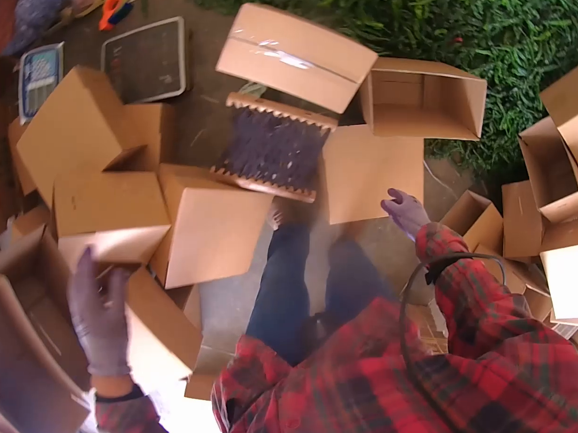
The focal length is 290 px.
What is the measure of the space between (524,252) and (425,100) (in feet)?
2.29

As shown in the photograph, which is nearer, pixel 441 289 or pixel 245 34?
pixel 441 289

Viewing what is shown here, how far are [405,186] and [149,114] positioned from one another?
0.84m

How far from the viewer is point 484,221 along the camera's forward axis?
928 millimetres

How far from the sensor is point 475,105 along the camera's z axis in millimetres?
672

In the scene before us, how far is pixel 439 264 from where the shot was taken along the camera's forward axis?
1.306 feet

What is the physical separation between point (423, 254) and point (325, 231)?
82.7cm

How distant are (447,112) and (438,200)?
423 mm

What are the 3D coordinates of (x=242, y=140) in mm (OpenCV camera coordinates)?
(-131, -211, 778)

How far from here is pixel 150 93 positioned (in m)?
0.83

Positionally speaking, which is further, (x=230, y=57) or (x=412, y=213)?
(x=230, y=57)

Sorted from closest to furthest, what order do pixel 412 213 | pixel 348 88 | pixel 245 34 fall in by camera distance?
pixel 412 213 → pixel 245 34 → pixel 348 88

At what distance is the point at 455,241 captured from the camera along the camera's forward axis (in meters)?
0.41

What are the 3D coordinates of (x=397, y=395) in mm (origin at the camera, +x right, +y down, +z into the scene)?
(93, 158, 204)

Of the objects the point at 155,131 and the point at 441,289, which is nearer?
the point at 441,289

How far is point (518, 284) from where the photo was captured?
0.69m

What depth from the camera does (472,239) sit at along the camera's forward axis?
3.156 feet

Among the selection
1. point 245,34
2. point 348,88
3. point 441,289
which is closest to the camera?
point 441,289

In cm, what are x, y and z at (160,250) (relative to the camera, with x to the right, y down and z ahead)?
(-36.3, 9.0, 75.1)

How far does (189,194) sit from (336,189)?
44.1 cm

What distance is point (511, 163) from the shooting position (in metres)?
0.98

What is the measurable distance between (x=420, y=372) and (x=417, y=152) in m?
0.77

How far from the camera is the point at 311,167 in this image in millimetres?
818
